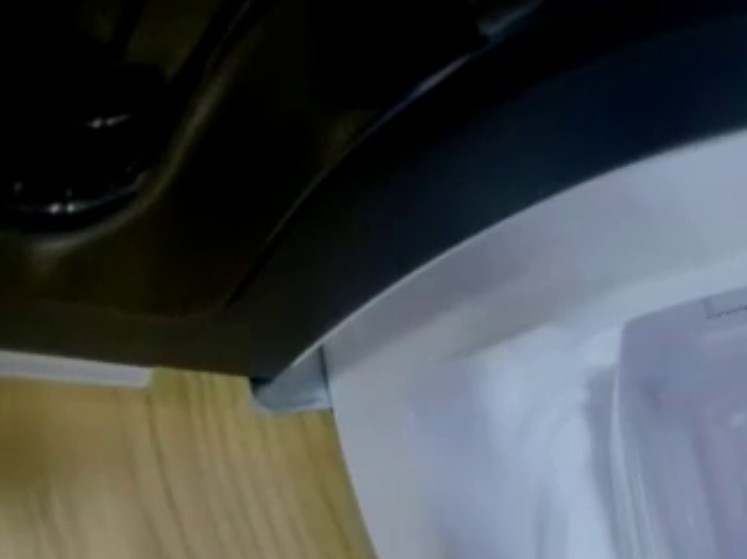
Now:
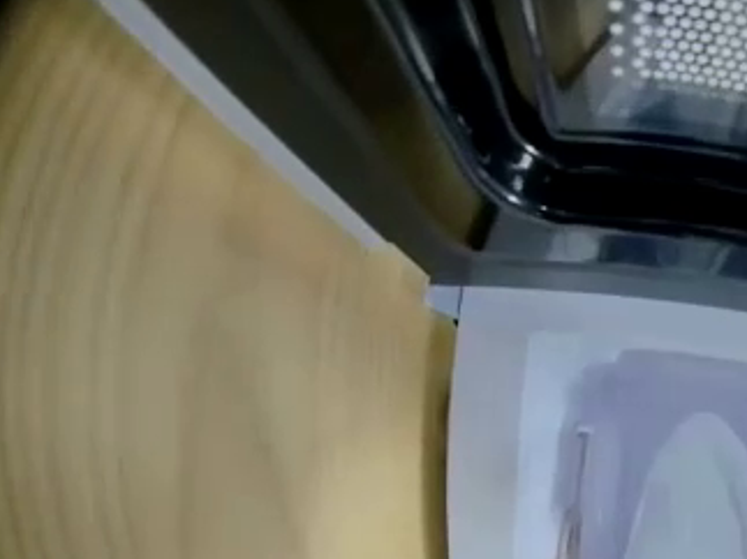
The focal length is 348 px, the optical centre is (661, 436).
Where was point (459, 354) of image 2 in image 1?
[342, 456]
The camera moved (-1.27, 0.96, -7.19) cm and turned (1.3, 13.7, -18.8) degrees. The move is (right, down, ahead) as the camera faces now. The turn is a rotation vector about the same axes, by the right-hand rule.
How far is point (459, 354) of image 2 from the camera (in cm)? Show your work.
Match in image 1: (342, 456)
Lens distortion: too large to triangulate
Estimated depth ≈ 12.0 cm
